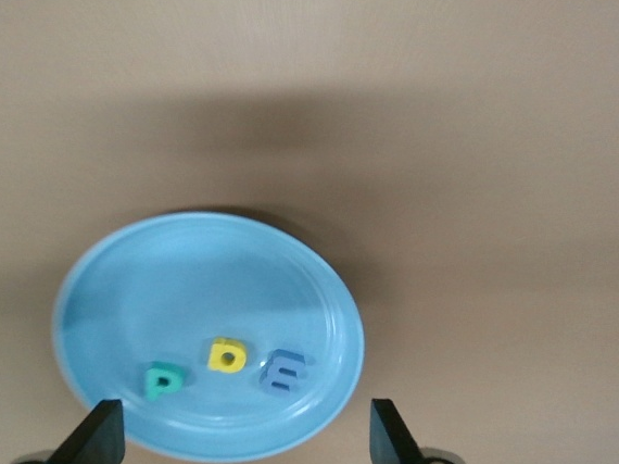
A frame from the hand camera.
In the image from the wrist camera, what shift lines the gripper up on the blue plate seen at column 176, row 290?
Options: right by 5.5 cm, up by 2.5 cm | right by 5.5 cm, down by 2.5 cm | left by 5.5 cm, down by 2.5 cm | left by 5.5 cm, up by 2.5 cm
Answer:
left by 5.5 cm, up by 2.5 cm
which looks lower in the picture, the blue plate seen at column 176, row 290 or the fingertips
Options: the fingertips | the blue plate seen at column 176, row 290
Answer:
the fingertips
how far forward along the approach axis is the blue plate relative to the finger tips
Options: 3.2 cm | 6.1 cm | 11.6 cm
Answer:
11.6 cm
